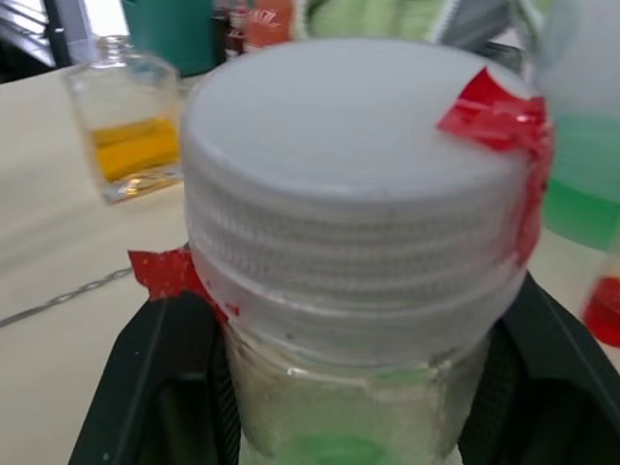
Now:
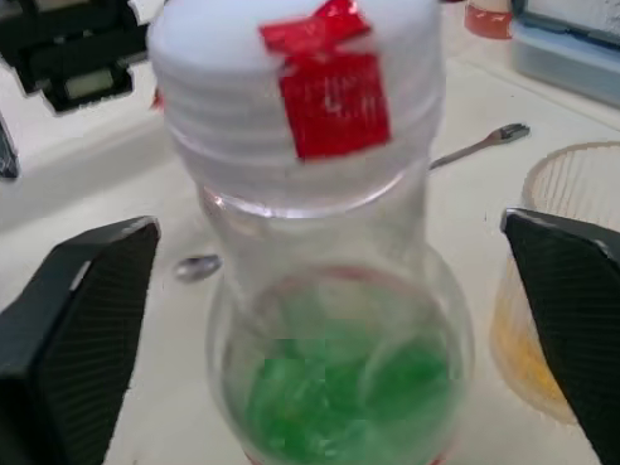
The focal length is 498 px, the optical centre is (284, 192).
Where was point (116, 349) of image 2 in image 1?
on the gripper
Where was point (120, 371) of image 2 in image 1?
on the gripper
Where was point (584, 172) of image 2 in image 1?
hidden
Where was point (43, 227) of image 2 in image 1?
out of view
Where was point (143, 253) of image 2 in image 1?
on the gripper
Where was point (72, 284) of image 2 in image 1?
on the gripper
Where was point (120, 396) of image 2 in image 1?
on the gripper
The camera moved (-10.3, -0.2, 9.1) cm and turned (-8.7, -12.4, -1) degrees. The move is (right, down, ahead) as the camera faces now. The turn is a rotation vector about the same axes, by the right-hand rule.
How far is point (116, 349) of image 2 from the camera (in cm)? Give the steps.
Same point in image 1: it moves with the camera, so can't triangulate
Depth ≈ 7.5 cm
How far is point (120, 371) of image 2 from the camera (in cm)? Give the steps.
Same point in image 1: it moves with the camera, so can't triangulate
Depth ≈ 7.7 cm
